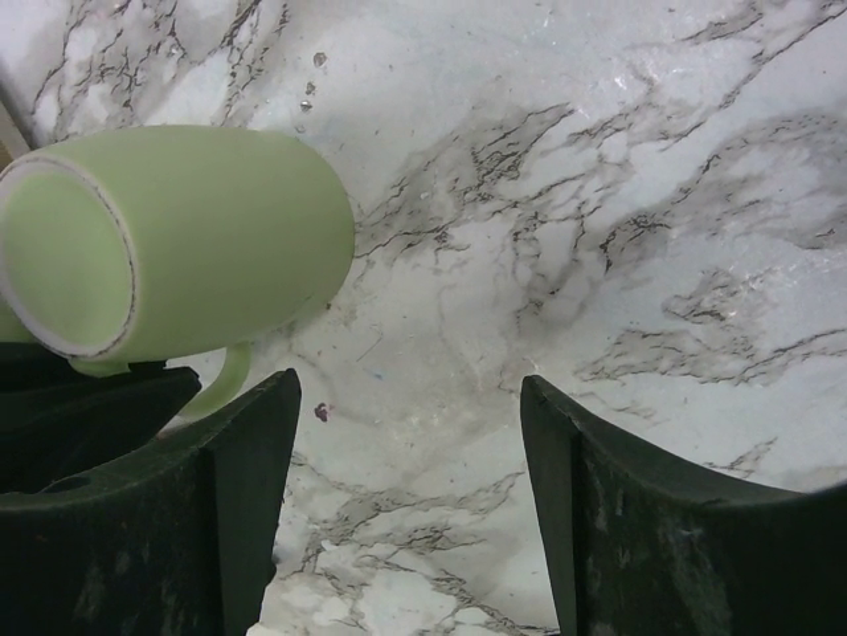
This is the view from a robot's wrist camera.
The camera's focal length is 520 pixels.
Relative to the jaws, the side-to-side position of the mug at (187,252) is 61 mm left.
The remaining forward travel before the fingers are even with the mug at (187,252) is 26 mm.
